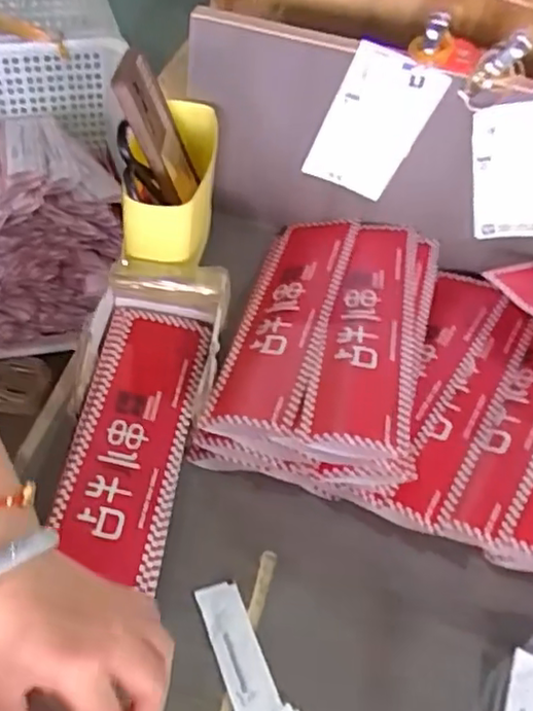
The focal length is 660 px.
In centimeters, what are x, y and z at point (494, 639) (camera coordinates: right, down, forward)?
(15.1, 19.1, 46.3)

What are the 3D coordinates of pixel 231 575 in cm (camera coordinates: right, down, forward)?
(-2.7, 15.6, 46.7)

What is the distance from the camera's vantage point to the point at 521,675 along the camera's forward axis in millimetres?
447

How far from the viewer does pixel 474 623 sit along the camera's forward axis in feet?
1.533

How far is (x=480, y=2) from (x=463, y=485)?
397 mm

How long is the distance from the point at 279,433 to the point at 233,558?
9.7cm

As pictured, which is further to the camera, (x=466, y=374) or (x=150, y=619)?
(x=466, y=374)

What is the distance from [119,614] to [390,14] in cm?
55.4

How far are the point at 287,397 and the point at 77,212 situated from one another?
78.5cm

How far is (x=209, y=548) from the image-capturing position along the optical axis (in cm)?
47.9

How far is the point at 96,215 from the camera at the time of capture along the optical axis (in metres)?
1.152

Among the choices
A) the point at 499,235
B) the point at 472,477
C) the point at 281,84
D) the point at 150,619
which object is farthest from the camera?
the point at 499,235

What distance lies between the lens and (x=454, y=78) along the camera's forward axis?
0.534 meters

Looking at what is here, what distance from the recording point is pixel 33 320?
125.5 centimetres

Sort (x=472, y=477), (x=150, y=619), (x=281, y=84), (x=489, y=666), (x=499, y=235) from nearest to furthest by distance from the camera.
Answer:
(x=150, y=619), (x=489, y=666), (x=472, y=477), (x=281, y=84), (x=499, y=235)

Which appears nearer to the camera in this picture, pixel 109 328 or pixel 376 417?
pixel 376 417

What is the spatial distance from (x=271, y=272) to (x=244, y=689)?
0.357 meters

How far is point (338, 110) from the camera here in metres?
0.576

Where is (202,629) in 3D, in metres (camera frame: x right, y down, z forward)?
(-0.045, 0.186, 0.446)

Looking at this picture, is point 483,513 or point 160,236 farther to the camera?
point 160,236

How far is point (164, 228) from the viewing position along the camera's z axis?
0.546 m

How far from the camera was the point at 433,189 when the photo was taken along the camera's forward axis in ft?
2.038

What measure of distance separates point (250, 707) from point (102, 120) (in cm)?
121.4
